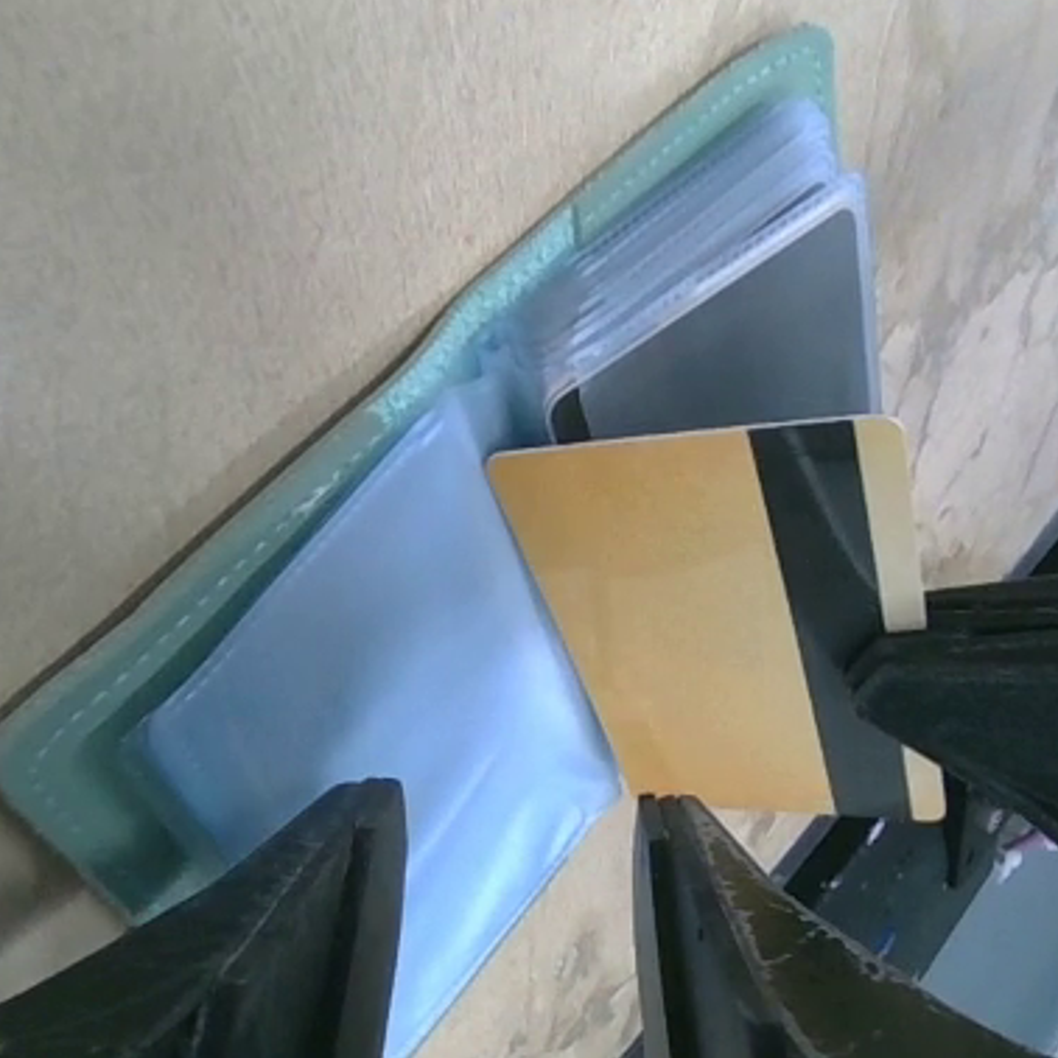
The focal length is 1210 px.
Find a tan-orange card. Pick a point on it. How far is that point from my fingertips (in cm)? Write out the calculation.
Where the fingertips would meet: at (518, 811), depth ≈ 14.8 cm
Tan-orange card: at (715, 541), depth ≈ 16.3 cm
Forward = object depth - fingertip depth = 16.3 - 14.8 = 1.5 cm
Right of the fingertips ≈ 2.6 cm
Down from the fingertips ≈ -3.4 cm
Distance = sqrt(forward^2 + right^2 + down^2) = sqrt(1.5^2 + 2.6^2 + (-3.4)^2) = 4.5 cm
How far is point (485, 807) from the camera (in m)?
0.19
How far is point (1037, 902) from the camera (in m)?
0.61
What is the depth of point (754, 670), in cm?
18.0
